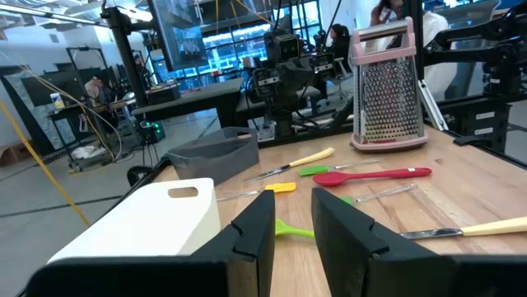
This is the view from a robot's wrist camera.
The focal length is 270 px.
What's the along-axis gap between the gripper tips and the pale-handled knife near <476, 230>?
Approx. 16.4 cm.

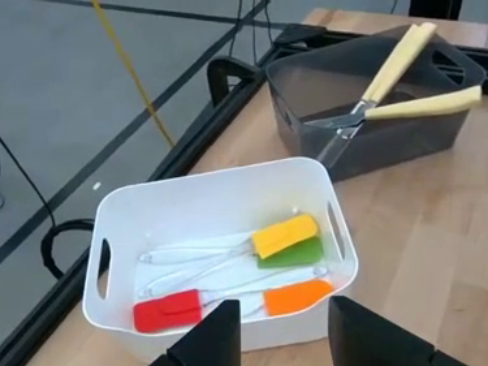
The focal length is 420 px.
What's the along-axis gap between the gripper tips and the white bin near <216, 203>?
Approx. 28.1 cm.

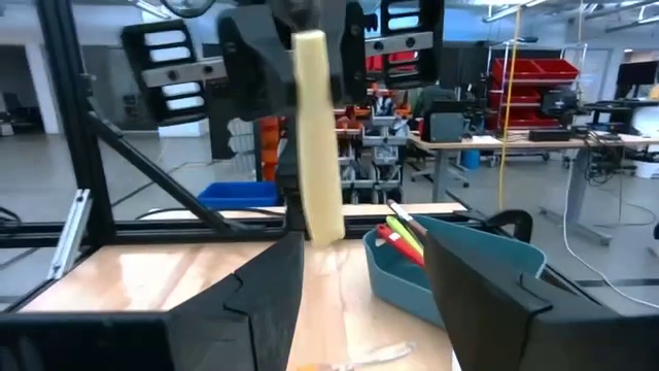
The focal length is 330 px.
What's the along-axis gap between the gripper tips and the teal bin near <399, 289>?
Approx. 24.1 cm.

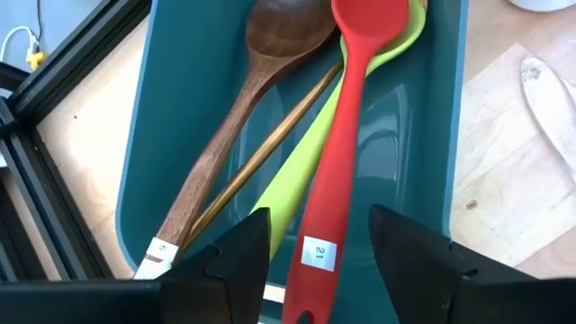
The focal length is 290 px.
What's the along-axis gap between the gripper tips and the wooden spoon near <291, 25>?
Approx. 9.8 cm.

